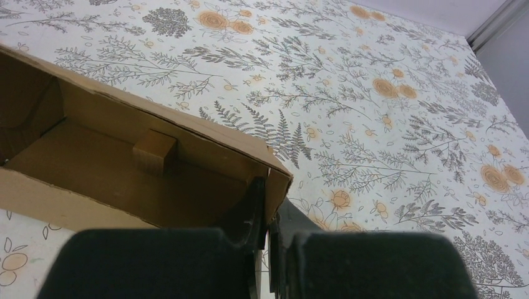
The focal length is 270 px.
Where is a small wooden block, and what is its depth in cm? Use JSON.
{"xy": [155, 146], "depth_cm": 21.5}
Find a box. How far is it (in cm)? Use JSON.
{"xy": [83, 183], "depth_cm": 20.3}
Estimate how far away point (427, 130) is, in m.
0.364
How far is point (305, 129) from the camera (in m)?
0.306
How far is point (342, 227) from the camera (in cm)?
25.2
